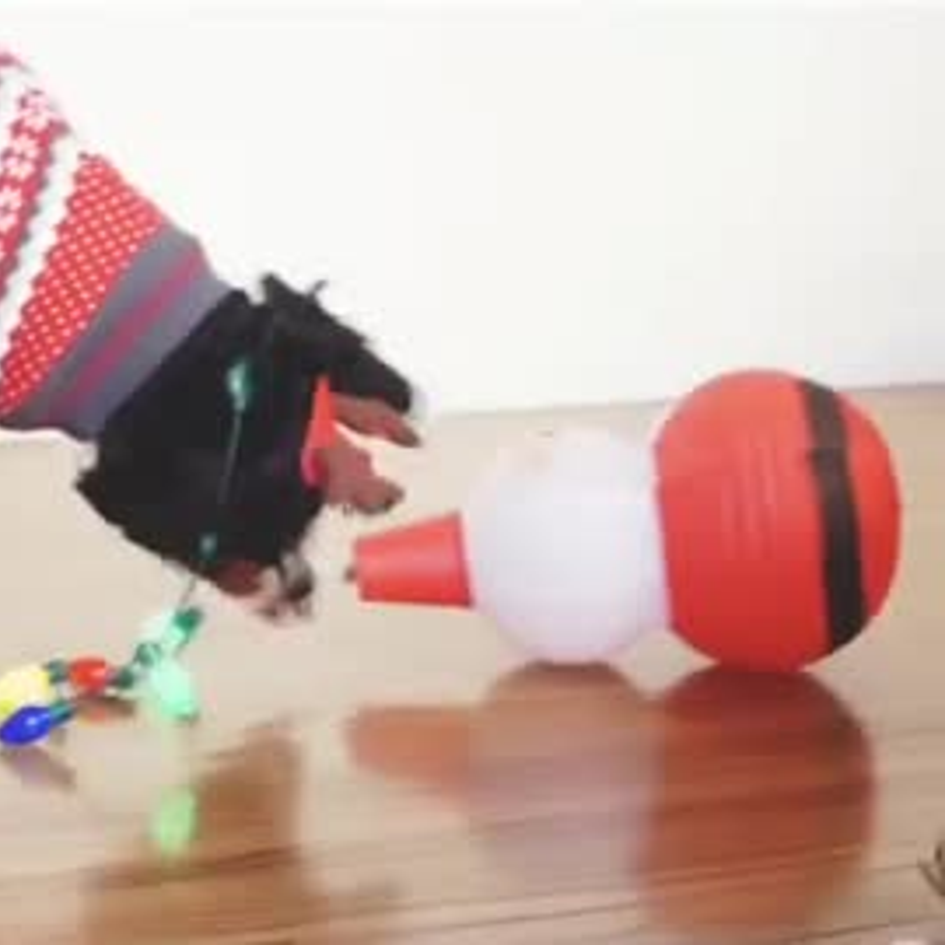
<question>I want the one farther from the camera, the point at (638, 474) or the point at (194, 169).
[A] the point at (194, 169) [B] the point at (638, 474)</question>
<answer>[A]</answer>
<question>How far away from the viewer does the santa lantern toy at (673, 533) sit?
[A] 4.36 metres [B] 3.06 metres</question>
<answer>[B]</answer>
<question>In this picture, how far from the camera is the point at (390, 726)?
[A] 6.34 metres [B] 4.41 metres [C] 3.07 metres [D] 2.13 metres</question>
<answer>[C]</answer>
